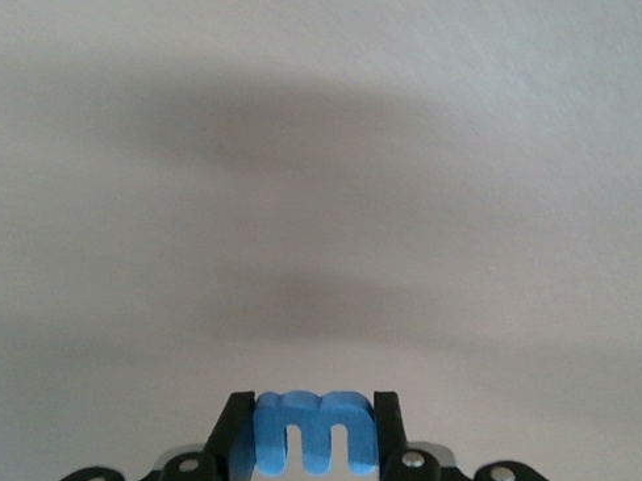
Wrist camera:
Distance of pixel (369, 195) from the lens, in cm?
About 22.2 centimeters

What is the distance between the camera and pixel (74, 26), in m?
About 0.214 meters

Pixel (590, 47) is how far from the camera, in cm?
About 19.4 centimeters

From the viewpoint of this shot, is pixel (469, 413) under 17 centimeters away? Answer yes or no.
No

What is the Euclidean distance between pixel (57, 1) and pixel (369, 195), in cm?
About 15.2 centimeters

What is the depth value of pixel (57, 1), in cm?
About 21.2 centimeters

